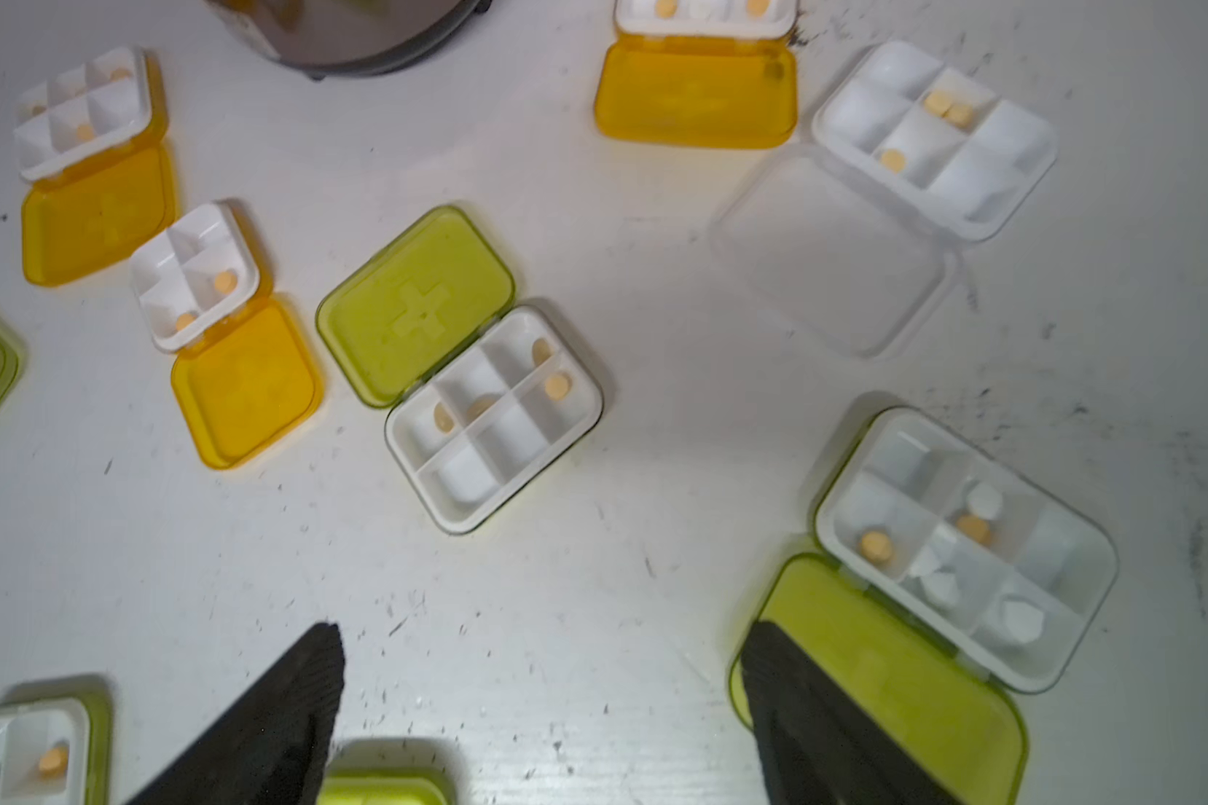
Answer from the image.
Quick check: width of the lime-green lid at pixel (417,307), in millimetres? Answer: About 72 millimetres.
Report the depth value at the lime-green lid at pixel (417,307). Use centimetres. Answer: About 26.7 centimetres.
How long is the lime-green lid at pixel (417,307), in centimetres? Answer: About 10.1 centimetres.
